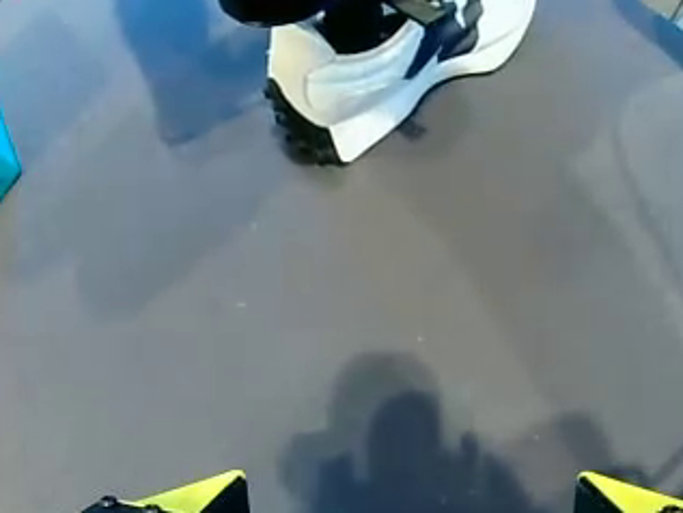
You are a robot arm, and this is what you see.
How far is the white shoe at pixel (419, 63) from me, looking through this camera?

31.5 cm.

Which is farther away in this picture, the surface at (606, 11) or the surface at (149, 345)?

The surface at (606, 11).

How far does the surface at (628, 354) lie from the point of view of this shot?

26.4 cm.

